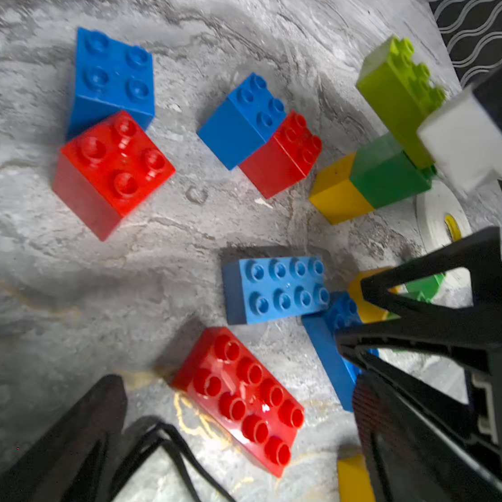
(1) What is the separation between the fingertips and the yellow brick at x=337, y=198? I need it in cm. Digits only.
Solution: 16.1
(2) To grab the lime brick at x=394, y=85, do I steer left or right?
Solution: right
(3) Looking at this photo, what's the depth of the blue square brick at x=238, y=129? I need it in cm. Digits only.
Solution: 17.1
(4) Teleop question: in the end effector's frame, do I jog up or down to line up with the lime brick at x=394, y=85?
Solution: up
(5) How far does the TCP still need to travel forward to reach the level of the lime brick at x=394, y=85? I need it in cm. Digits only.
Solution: 10.6
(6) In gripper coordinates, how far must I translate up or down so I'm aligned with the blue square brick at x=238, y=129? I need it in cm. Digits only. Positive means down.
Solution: -5.5
